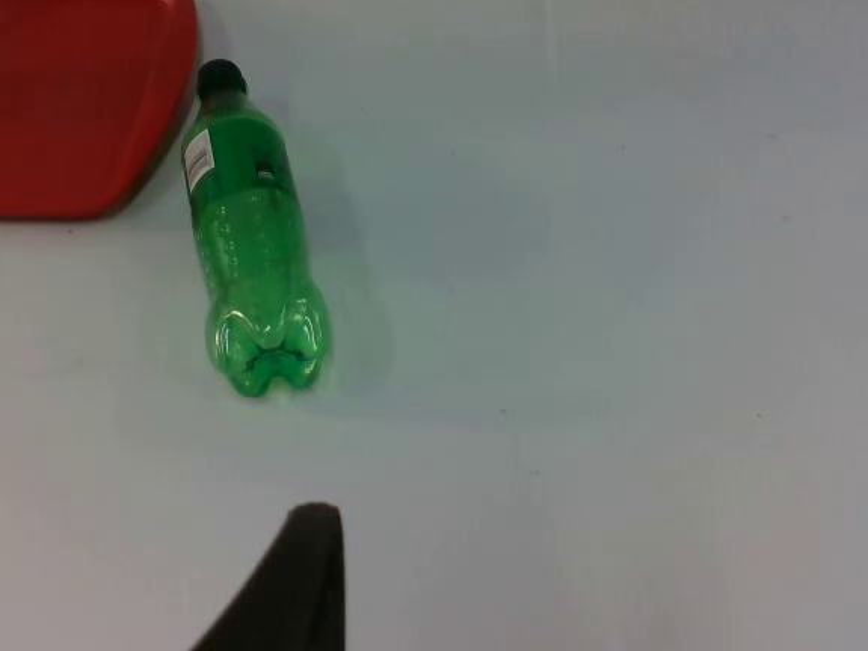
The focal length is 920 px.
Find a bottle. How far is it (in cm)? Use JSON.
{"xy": [269, 314], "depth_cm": 45.0}
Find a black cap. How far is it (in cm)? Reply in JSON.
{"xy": [219, 76], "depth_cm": 58.1}
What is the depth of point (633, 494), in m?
0.437
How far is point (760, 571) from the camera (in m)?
0.412
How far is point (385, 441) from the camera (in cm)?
45.7
